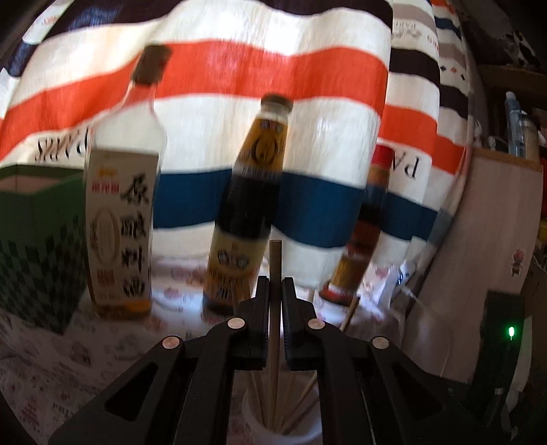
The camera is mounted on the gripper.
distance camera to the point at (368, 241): 11.2 inches
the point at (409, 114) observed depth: 9.3 inches
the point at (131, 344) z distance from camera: 5.9 inches
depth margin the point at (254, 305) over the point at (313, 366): 1.1 inches
